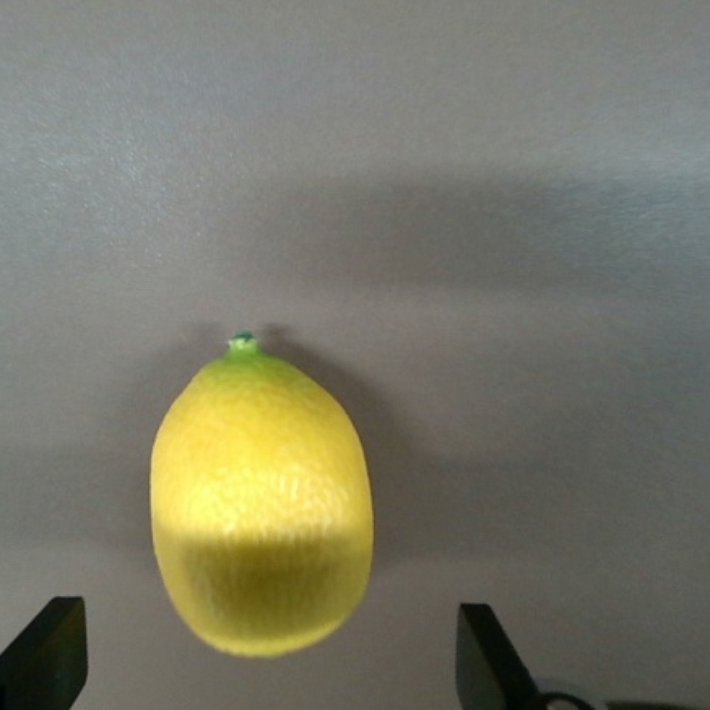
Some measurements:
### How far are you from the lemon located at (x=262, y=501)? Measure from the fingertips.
37mm from the fingertips.

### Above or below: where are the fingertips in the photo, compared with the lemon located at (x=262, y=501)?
The fingertips appear below the lemon located at (x=262, y=501) in the photo.

